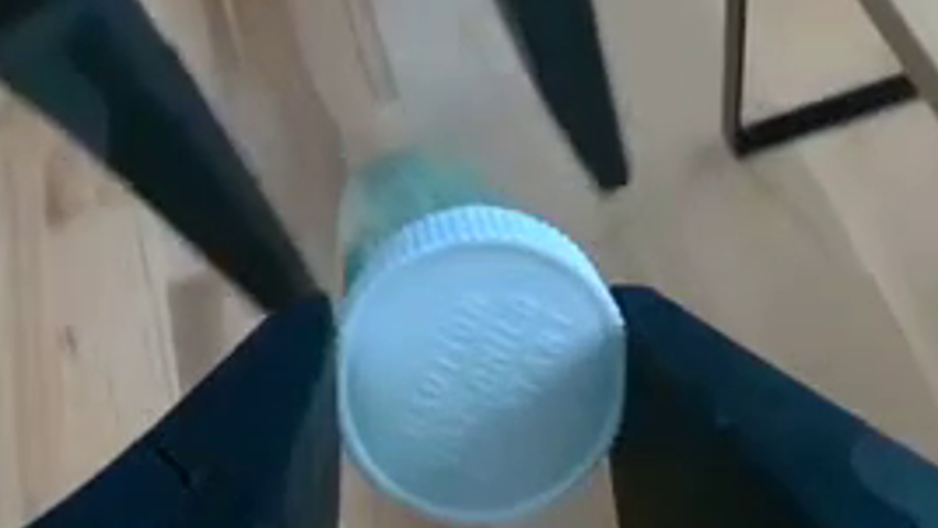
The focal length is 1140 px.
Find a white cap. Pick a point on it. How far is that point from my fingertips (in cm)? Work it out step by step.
Where the fingertips would meet: at (479, 337), depth ≈ 10.9 cm
White cap: at (481, 330), depth ≈ 9.7 cm
Forward = object depth - fingertip depth = 9.7 - 10.9 = -1.2 cm
Right of the fingertips ≈ -0.1 cm
Down from the fingertips ≈ -0.3 cm
Distance = √(forward² + right² + down²) = √((-1.2)² + (-0.1)² + (-0.3)²) = 1.2 cm
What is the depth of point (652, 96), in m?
0.404
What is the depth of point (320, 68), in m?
0.447
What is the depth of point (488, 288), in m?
0.096
